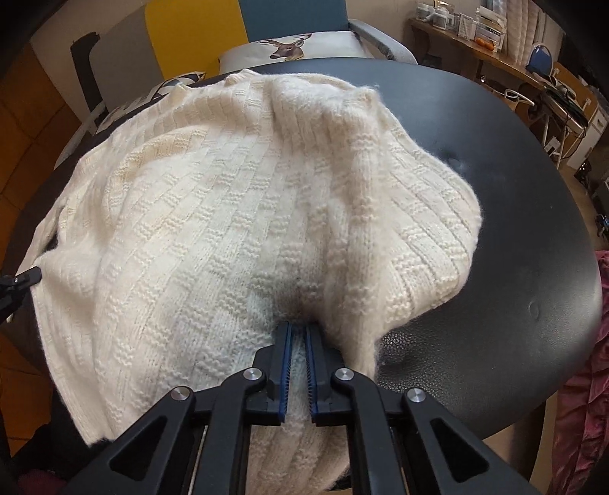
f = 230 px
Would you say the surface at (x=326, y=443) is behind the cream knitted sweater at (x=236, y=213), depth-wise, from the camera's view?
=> No.
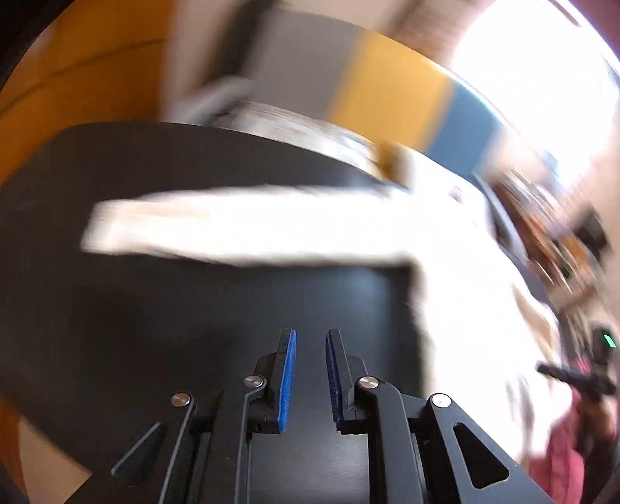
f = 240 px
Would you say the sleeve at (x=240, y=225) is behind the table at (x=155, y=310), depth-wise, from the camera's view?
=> Yes.
